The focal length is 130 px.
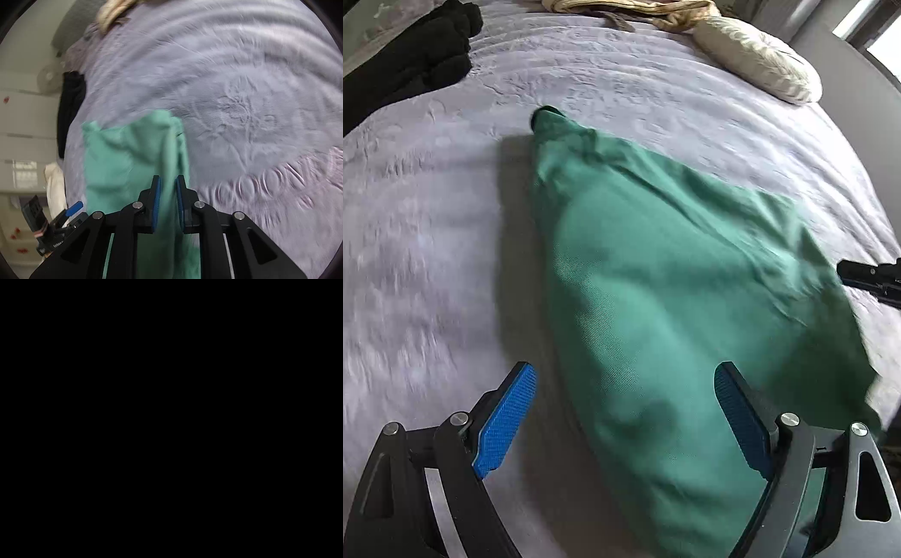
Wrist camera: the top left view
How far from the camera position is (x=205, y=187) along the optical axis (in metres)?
0.134

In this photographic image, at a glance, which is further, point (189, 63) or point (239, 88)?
point (189, 63)

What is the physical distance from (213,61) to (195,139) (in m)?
0.104

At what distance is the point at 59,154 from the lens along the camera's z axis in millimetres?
568

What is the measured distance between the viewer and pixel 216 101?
0.135m

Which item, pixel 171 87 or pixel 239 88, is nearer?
pixel 239 88

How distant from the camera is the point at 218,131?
132mm

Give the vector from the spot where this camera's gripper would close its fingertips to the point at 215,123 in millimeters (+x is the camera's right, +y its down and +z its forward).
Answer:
(48, -61, 6)

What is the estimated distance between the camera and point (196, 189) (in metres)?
0.140

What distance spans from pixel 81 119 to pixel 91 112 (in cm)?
9.2

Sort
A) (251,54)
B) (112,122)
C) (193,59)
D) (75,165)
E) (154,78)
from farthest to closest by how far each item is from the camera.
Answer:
(75,165) > (112,122) > (154,78) > (193,59) > (251,54)

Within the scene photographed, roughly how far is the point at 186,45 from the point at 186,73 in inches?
2.77

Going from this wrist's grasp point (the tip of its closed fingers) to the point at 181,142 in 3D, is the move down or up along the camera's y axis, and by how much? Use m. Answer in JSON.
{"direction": "up", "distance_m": 0.040}

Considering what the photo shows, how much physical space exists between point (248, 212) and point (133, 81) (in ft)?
0.938

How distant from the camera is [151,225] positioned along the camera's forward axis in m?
0.065

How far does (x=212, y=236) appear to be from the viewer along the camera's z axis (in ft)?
0.169

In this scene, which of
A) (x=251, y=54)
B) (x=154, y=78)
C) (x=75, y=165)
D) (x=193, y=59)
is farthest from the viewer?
(x=75, y=165)

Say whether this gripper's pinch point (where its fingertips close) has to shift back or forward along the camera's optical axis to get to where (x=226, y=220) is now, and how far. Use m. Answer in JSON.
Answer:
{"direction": "back", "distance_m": 0.063}

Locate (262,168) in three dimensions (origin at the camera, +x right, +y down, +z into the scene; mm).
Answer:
(87, 21, 100)

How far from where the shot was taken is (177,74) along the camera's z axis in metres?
0.169

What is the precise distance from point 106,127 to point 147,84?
0.141 metres

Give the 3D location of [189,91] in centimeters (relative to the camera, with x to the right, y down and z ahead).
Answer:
(2.5, -6.9, 15.7)

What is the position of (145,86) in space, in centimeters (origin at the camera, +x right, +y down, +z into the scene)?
(-4.2, -10.3, 21.2)

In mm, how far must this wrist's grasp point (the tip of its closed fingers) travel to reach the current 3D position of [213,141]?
62

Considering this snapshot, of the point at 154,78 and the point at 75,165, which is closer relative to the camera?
the point at 154,78

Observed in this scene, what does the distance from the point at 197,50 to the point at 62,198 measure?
853 millimetres

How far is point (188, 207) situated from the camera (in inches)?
3.07
